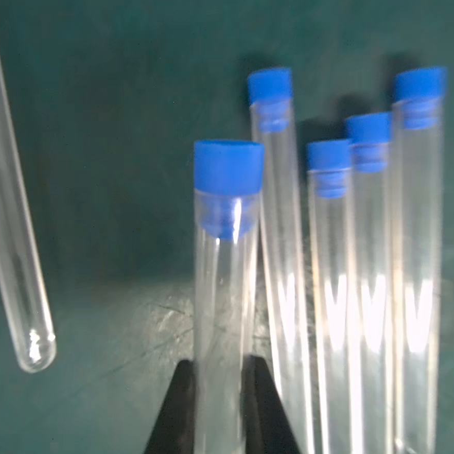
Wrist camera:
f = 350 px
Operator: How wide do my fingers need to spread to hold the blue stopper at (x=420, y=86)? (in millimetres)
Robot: 17 millimetres
